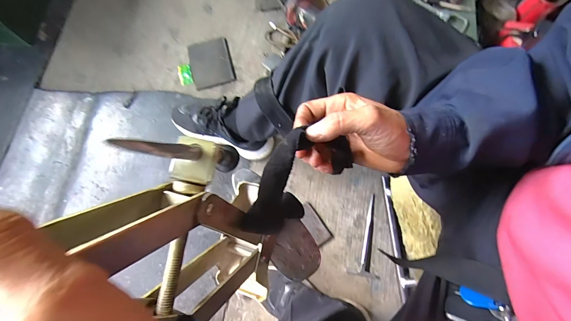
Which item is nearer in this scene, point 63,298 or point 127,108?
point 63,298

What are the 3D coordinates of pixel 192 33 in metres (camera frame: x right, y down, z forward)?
(-0.265, -0.364, 0.863)

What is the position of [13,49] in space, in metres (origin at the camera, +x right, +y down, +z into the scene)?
(-0.716, -0.292, 0.795)

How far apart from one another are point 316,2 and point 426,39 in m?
0.539

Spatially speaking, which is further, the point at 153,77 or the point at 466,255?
the point at 153,77

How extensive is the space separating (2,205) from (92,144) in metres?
0.228

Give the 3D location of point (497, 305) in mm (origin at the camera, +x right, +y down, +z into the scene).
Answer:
(212, 146, 303)

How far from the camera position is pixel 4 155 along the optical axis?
0.726m

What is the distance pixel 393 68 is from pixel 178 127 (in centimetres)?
53.3

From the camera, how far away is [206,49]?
840 mm

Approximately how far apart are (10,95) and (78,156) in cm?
24.4

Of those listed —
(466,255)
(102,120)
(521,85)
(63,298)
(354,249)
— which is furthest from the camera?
(102,120)

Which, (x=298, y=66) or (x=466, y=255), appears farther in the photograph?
(x=298, y=66)

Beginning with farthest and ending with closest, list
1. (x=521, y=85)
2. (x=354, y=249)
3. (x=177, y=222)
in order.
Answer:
1. (x=354, y=249)
2. (x=521, y=85)
3. (x=177, y=222)

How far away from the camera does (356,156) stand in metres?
0.345

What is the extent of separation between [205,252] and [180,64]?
676mm

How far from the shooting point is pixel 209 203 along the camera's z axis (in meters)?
0.226

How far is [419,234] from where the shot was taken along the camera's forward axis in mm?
466

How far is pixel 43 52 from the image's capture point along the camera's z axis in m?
0.812

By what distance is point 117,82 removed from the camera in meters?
0.802

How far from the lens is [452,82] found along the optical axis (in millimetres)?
327

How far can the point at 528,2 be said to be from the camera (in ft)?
2.129

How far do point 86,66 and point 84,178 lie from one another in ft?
1.033
